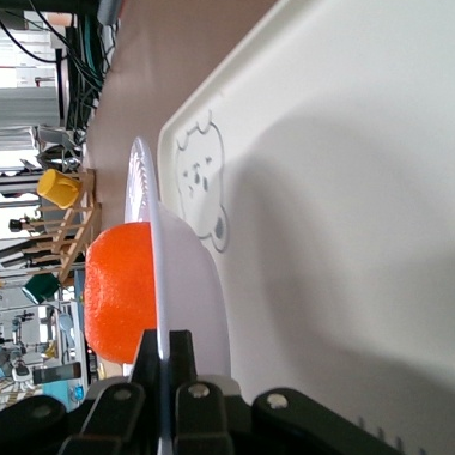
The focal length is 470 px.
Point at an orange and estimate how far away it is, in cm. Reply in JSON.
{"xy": [119, 293], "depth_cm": 20.5}
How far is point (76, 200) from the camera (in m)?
1.05
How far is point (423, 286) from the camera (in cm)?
15.2
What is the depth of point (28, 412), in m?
0.11
